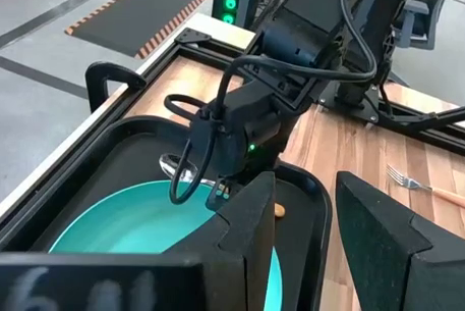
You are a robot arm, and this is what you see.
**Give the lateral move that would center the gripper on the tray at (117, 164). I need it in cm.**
Left by 24.3 centimeters.

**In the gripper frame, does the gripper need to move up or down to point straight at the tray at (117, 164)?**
Down.

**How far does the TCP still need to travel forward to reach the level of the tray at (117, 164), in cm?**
Approximately 32.8 centimeters.

